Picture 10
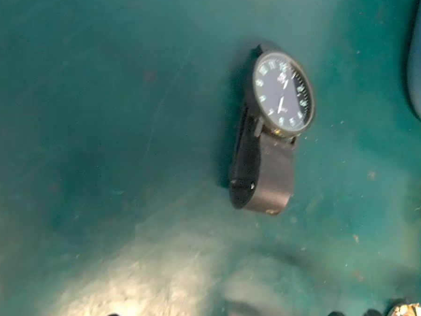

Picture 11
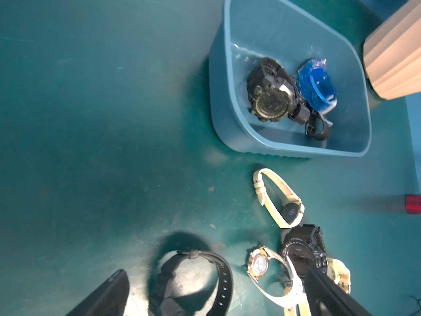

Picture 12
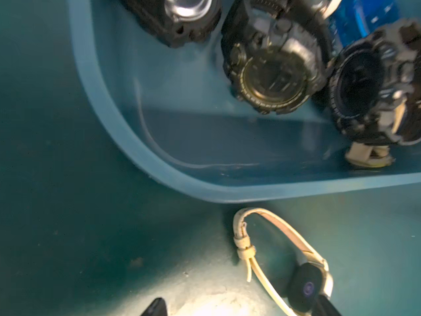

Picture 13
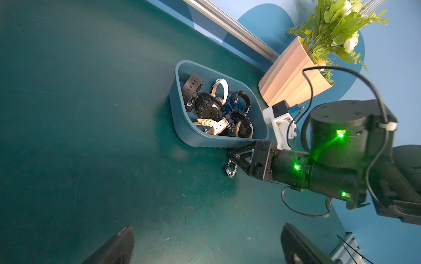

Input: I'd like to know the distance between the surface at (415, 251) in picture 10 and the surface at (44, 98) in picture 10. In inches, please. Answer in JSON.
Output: {"answer_in": 9.7}
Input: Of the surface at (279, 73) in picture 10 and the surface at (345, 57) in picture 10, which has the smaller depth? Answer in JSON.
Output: {"answer": "surface at (279, 73) in picture 10"}
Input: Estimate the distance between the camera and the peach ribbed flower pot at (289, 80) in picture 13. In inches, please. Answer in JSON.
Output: {"answer_in": 19.7}
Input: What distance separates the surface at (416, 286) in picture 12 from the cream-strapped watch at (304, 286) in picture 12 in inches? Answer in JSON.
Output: {"answer_in": 6.7}
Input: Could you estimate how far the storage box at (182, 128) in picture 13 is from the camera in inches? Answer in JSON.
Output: {"answer_in": 10.1}
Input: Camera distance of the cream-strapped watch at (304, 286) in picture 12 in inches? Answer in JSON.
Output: {"answer_in": 5.6}
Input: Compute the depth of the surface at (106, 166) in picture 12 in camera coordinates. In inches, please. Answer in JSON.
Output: {"answer_in": 5.1}
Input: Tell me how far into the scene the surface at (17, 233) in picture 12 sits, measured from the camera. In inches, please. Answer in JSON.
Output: {"answer_in": 4.6}
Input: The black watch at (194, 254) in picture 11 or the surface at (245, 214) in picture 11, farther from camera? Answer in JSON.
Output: {"answer": "surface at (245, 214) in picture 11"}
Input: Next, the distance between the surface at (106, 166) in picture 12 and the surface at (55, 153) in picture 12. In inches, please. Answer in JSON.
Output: {"answer_in": 0.9}
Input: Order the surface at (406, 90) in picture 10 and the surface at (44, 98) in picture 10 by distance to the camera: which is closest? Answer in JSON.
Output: {"answer": "surface at (44, 98) in picture 10"}
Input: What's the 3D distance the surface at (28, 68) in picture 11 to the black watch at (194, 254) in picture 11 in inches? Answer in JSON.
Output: {"answer_in": 8.0}
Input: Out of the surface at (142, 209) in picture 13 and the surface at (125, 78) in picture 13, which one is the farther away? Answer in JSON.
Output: {"answer": "surface at (125, 78) in picture 13"}
